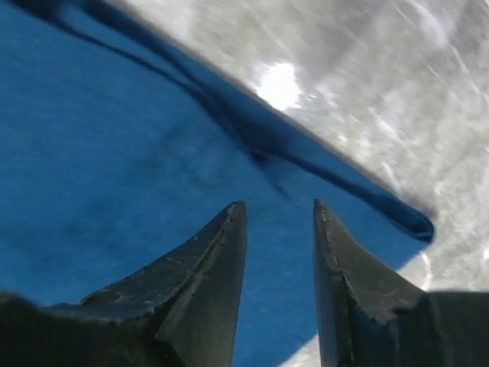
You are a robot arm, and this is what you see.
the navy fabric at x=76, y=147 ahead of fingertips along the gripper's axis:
3.9 cm
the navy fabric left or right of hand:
Left
